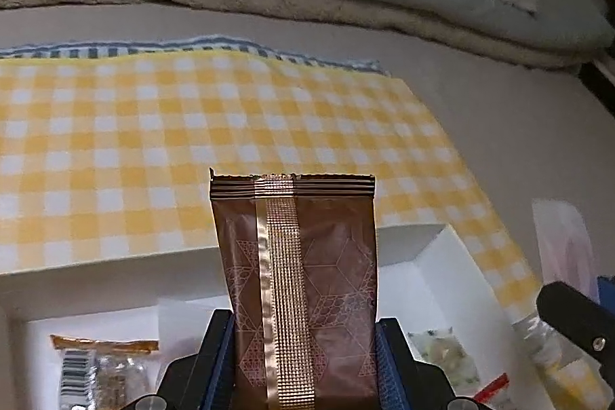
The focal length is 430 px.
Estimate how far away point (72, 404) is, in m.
0.19
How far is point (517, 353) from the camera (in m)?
0.28
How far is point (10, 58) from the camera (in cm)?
32.0
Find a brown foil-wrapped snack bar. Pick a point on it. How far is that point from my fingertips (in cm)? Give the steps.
Where the fingertips would meet: at (298, 333), depth ≈ 13.1 cm
Brown foil-wrapped snack bar: at (294, 237), depth ≈ 12.1 cm
Ahead = object depth - fingertip depth = 12.1 - 13.1 = -1.0 cm
Right of the fingertips ≈ -0.1 cm
Down from the fingertips ≈ -3.0 cm
Distance = √(ahead² + right² + down²) = √((-1.0)² + (-0.1)² + (-3.0)²) = 3.2 cm
